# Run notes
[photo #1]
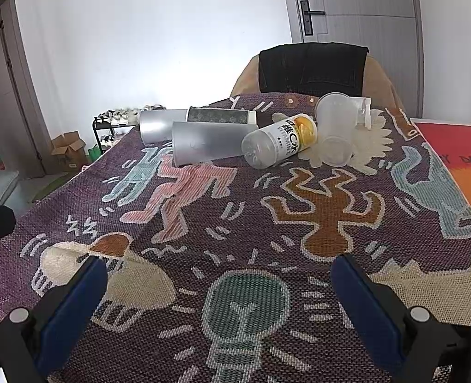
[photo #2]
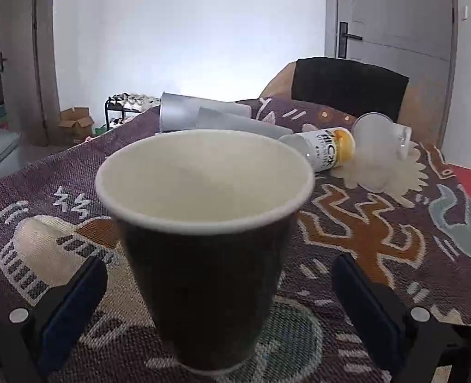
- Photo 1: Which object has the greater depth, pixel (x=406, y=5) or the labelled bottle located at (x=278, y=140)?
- The more distant is pixel (x=406, y=5).
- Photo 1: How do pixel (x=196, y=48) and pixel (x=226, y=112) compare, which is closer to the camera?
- That's pixel (x=226, y=112).
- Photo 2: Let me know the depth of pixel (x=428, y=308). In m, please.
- 0.190 m, roughly.
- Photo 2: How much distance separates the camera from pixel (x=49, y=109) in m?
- Depth: 2.398 m.
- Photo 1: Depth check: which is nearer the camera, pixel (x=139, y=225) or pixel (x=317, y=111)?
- That would be pixel (x=139, y=225).
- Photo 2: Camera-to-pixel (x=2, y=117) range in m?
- Around 2.543 m.
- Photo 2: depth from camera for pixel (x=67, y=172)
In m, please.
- Around 0.378 m.
